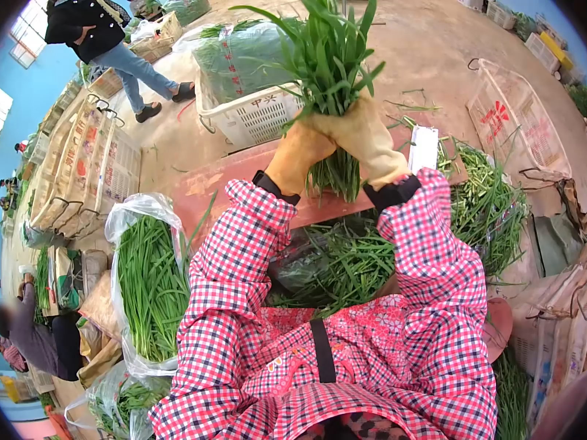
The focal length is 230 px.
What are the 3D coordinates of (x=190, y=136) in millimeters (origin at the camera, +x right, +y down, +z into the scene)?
(-596, -489, 1157)

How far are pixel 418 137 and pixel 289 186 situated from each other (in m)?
0.50

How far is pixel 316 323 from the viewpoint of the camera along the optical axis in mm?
491

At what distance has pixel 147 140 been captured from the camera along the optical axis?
4.137ft

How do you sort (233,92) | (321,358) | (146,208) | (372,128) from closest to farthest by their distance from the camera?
(372,128), (321,358), (146,208), (233,92)

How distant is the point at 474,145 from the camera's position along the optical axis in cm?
89.3

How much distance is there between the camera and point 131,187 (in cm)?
110.5

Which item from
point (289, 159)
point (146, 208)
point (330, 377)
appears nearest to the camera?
point (289, 159)

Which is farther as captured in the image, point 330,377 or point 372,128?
point 330,377

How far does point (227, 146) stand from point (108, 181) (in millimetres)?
689

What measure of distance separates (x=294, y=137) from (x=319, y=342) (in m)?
0.39

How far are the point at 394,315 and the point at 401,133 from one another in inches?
19.77

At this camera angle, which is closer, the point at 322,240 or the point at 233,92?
the point at 322,240

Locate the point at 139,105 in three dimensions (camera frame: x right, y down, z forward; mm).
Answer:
(-1103, -833, 1188)

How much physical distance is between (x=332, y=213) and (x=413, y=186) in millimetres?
313

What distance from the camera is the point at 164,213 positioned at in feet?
1.87

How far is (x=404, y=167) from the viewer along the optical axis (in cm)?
25.3

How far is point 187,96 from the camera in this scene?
4.189ft

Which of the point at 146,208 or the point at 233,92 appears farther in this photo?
the point at 233,92

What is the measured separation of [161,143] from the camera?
120.4 centimetres

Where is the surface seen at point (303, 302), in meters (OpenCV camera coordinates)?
(0.035, 0.287, 0.749)

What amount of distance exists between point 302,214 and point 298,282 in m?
0.27

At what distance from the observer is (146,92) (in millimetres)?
1411
